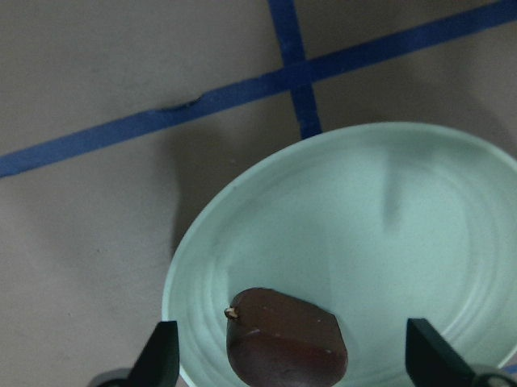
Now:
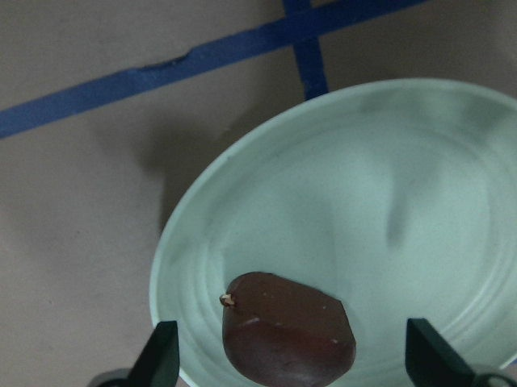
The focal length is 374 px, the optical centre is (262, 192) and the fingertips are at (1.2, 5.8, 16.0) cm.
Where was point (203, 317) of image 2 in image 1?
[208, 329]
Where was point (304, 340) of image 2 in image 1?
[300, 350]
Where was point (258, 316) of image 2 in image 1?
[258, 328]
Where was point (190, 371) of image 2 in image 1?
[195, 379]
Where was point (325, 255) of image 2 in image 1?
[320, 272]
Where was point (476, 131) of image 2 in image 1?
[452, 164]
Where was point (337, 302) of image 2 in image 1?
[331, 316]
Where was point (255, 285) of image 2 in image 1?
[256, 300]
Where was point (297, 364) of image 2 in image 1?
[294, 372]
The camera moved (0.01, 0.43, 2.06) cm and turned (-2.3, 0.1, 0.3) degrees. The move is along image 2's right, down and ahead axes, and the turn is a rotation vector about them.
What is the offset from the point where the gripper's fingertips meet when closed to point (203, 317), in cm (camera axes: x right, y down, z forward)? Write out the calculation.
In image 1: (208, 329)
Lens distortion: small
With the camera's turn undone = (208, 329) rotated by (2.3, -0.1, -0.3) degrees = (209, 313)
Disparity in x = 209 − 203 = 6 px, too small to triangulate
Depth ≈ 19.0 cm
Right of the camera = (x − centre x) × depth / focal length = (203 − 262) × 19.0 / 374 = -3.0 cm
Down from the camera = (y − centre y) × depth / focal length = (317 − 192) × 19.0 / 374 = 6.4 cm
Offset = (right, down, depth) − fingertips = (-3.0, 6.4, 19.0) − (1.2, 5.8, 16.0) = (-4.2, 0.6, 3.0) cm
Between the fingers? no
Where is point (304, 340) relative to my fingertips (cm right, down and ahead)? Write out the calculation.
In image 1: (300, 350)
Lens distortion: small
With the camera's turn undone = (300, 350) rotated by (2.3, -0.1, -0.3) degrees = (300, 332)
Disparity in y = 332 − 340 = -8 px, too small to triangulate
Depth ≈ 15.9 cm
Right of the camera = (x − centre x) × depth / focal length = (304 − 262) × 15.9 / 374 = 1.8 cm
Down from the camera = (y − centre y) × depth / focal length = (340 − 192) × 15.9 / 374 = 6.3 cm
Offset = (right, down, depth) − fingertips = (1.8, 6.3, 15.9) − (1.2, 5.8, 16.0) = (0.6, 0.5, -0.1) cm
Between the fingers? yes
